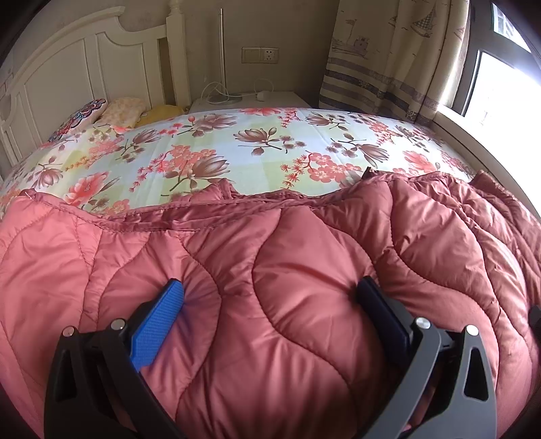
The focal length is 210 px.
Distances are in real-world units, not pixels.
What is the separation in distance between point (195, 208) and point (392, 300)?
129mm

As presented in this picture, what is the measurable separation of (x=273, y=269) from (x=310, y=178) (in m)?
0.142

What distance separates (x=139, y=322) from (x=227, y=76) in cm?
101.2

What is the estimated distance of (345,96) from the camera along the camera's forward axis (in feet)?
2.139

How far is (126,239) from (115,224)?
0.092 feet

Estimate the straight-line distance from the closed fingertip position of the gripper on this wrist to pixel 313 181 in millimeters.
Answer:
120

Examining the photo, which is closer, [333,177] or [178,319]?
[178,319]

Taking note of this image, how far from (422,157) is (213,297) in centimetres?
38.1

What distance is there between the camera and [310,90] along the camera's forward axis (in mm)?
909

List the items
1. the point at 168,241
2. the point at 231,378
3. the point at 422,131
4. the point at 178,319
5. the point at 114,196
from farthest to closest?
the point at 422,131
the point at 114,196
the point at 168,241
the point at 178,319
the point at 231,378

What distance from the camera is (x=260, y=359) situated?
0.067 meters

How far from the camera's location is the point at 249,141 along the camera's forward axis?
0.259 m

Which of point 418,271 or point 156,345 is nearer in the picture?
point 156,345

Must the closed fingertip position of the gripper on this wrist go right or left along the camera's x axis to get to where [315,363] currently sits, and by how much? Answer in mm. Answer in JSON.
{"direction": "right", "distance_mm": 18}

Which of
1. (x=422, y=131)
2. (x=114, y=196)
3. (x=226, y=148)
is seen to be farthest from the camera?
(x=422, y=131)

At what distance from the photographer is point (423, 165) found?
0.865ft

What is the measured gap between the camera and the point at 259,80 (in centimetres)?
82.6

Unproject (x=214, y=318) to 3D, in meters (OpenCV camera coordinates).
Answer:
(-0.025, 0.044, 0.085)

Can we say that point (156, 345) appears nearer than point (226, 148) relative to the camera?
Yes

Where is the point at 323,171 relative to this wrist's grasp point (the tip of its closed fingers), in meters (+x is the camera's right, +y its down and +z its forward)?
(0.061, -0.092, 0.094)

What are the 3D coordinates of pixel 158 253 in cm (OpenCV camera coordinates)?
(-6.6, 1.9, 11.1)

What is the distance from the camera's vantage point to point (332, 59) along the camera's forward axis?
0.599 meters

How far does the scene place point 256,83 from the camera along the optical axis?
2.734 ft

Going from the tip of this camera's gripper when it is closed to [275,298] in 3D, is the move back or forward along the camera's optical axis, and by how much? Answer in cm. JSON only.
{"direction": "back", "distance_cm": 4.4}

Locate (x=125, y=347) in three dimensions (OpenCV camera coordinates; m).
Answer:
(-0.048, 0.042, 0.048)

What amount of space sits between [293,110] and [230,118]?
121mm

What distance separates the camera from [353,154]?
0.254 metres
